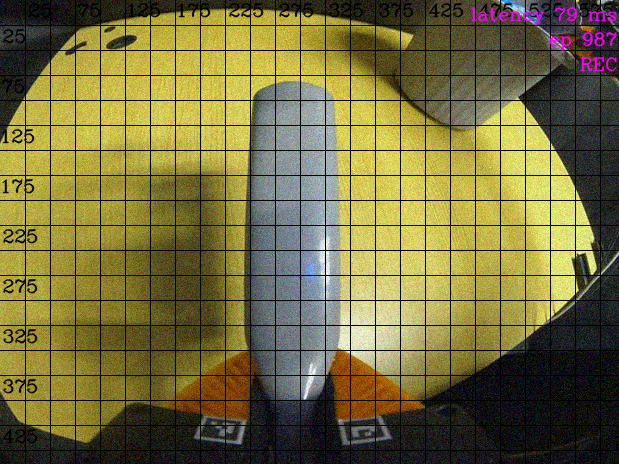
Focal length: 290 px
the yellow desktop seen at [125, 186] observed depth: 22.4 cm
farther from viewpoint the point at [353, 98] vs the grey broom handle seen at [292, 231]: The point at [353, 98]
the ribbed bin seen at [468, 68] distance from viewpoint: 25.6 cm
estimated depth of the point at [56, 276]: 17.8 cm
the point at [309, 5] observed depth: 39.1 cm
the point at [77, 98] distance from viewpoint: 23.4 cm
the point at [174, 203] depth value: 23.2 cm
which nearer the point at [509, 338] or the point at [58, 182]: The point at [58, 182]
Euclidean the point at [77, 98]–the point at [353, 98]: 37.7 cm
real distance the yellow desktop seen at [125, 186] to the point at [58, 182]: 8.6 cm
